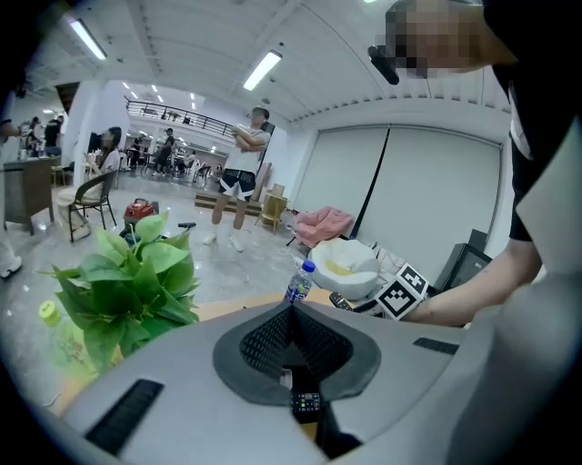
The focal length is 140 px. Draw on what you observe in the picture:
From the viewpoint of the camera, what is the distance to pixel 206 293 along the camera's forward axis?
0.901 metres

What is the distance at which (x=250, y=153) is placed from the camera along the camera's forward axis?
131.6 cm

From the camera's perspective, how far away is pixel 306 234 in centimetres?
198.6

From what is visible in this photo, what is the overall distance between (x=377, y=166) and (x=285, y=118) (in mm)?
3016

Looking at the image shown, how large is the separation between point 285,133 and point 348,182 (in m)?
2.838

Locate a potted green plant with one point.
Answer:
(119, 291)

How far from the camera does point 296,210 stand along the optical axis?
3396mm

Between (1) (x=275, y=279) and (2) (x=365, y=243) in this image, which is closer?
(1) (x=275, y=279)

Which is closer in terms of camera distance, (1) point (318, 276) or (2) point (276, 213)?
(1) point (318, 276)

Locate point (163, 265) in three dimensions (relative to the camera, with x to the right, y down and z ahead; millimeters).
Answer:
(-140, 34, 120)

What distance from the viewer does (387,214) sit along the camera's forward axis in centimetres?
179.2

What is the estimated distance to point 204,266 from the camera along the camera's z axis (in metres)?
1.156

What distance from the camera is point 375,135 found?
1.872 metres

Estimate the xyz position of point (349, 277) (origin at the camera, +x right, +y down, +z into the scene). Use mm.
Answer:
(657, 467, 1408)

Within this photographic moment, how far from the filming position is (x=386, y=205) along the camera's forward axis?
1.803m

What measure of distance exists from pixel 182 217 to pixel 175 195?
148.1cm

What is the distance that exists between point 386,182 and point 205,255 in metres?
2.630

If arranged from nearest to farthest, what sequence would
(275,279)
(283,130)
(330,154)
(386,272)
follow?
(275,279)
(386,272)
(330,154)
(283,130)
